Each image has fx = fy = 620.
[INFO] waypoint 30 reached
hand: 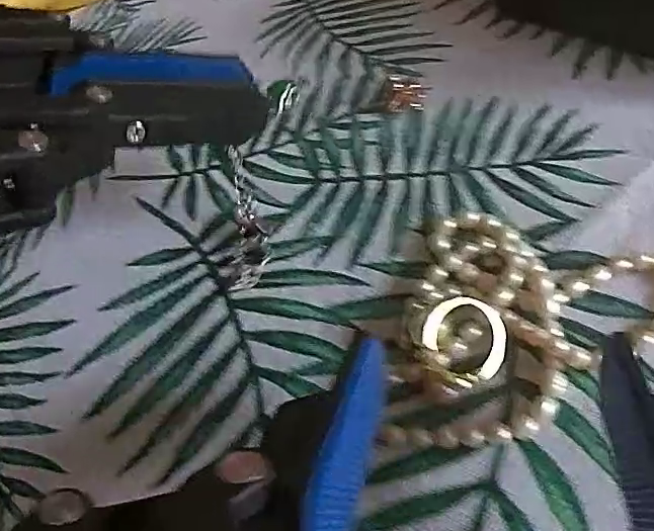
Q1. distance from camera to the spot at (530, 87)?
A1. 20.6 cm.

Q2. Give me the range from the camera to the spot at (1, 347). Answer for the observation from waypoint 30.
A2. 20.2 cm.

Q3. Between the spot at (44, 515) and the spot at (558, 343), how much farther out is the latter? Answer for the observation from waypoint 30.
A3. 6.6 cm.

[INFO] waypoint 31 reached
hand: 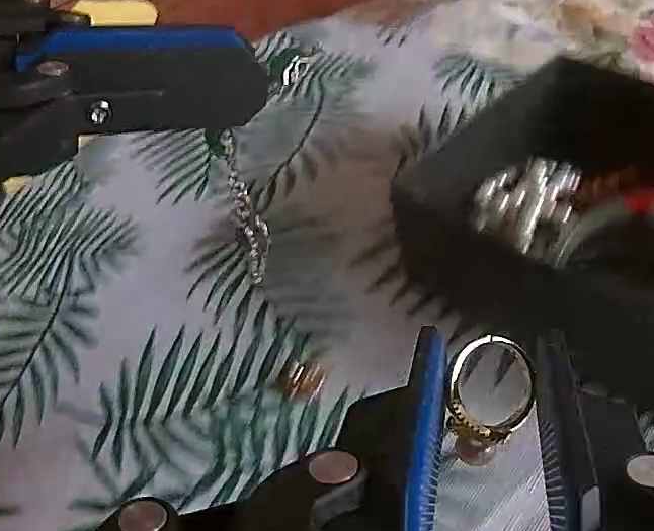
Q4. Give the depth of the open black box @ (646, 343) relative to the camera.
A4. 17.7 cm.

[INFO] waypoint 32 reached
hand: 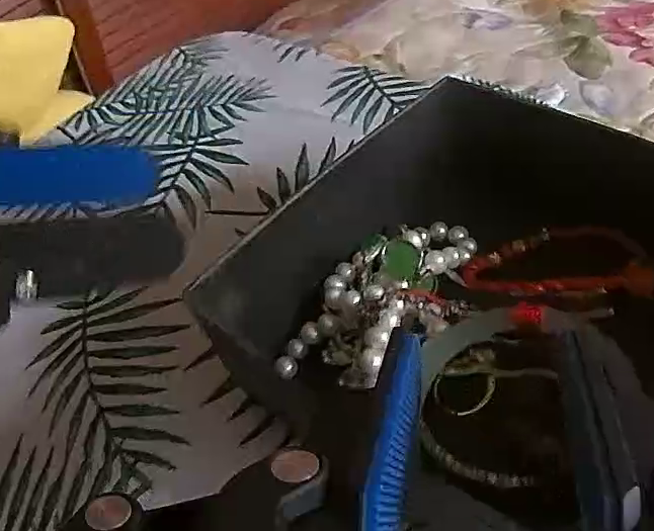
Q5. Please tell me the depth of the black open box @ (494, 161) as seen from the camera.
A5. 22.0 cm.

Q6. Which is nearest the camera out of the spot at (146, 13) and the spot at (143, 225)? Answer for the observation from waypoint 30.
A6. The spot at (143, 225).

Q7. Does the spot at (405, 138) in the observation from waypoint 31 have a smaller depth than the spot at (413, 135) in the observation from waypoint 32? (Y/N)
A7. N.

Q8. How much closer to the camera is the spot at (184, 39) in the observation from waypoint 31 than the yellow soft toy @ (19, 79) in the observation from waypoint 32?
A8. 44.4 cm.

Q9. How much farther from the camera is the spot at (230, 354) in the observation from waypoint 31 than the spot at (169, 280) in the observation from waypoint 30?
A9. 6.9 cm.

